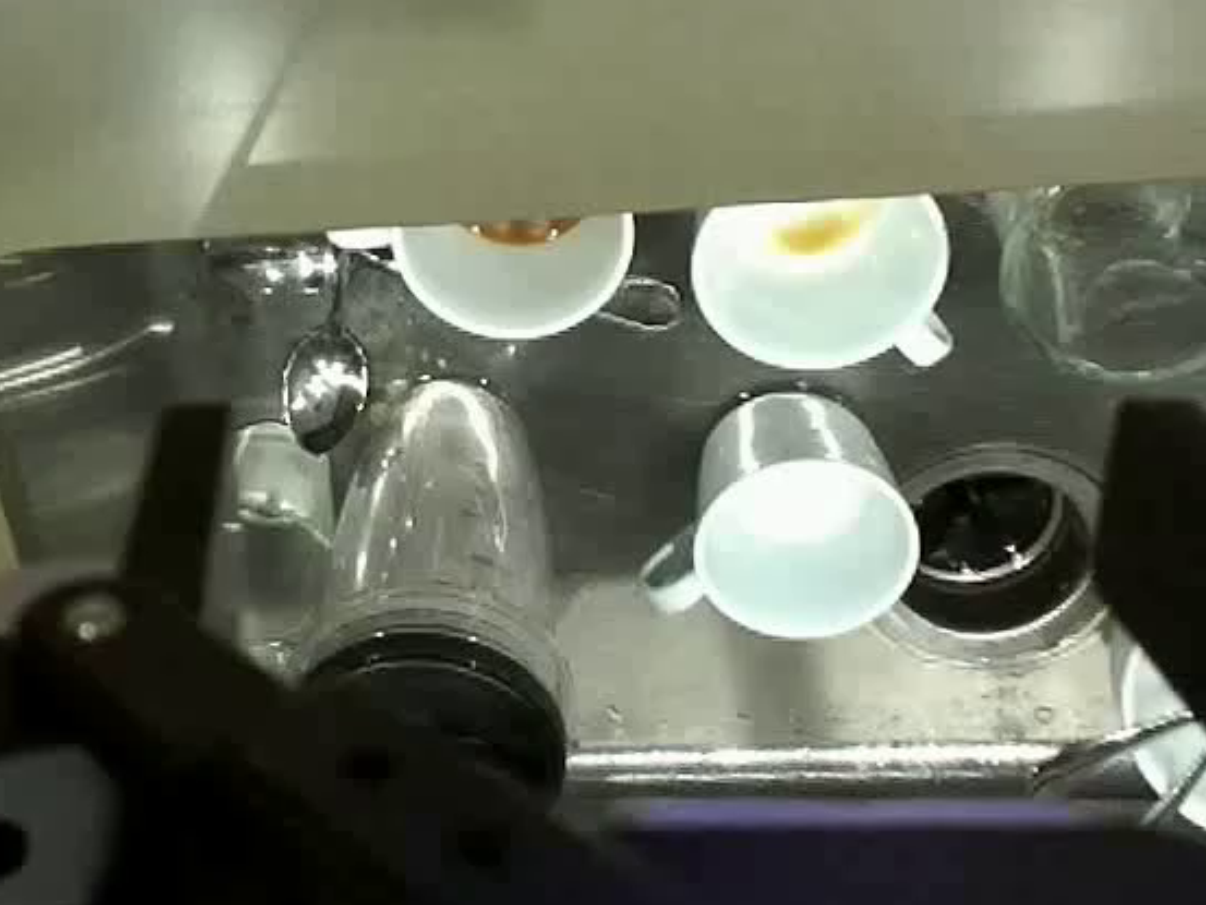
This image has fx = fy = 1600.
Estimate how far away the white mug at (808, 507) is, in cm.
67.4
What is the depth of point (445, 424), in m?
0.686
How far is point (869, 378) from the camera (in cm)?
69.4
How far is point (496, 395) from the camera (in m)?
0.710
